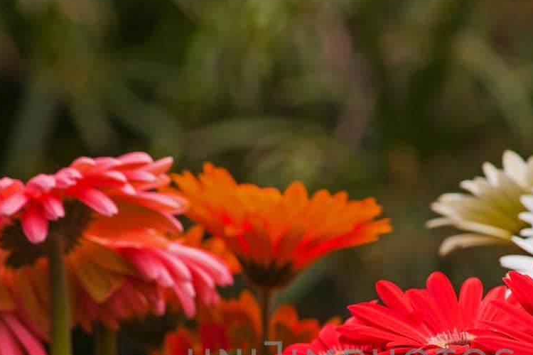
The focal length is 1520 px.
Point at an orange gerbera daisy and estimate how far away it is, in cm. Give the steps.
Position in the image: (278, 223)
Endpoints: (189, 206), (389, 229)
Size in pixels = √((389 − 189)² + (229 − 206)²) = 201 px
Real size ≈ 7.0 cm
Distance from the camera = focal length × real size / size in pixels = 1520 × 7.0 / 201 = 52.9 cm
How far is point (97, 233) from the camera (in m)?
0.523
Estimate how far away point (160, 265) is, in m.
0.512
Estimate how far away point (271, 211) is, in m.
0.520
